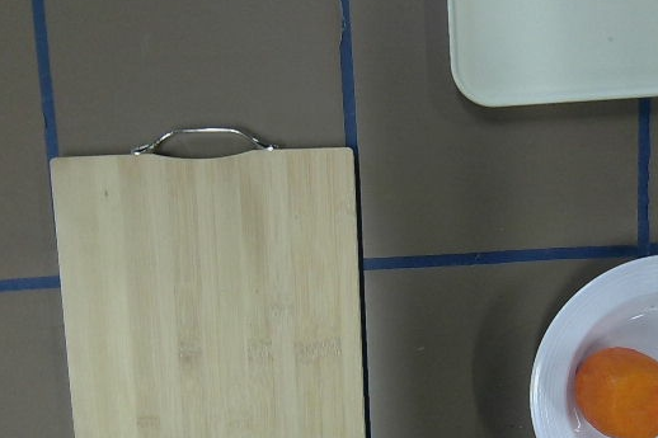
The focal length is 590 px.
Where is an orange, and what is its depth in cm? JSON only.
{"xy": [625, 389], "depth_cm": 44.1}
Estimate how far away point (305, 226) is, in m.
0.483
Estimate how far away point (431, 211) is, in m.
0.493
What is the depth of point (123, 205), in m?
0.479
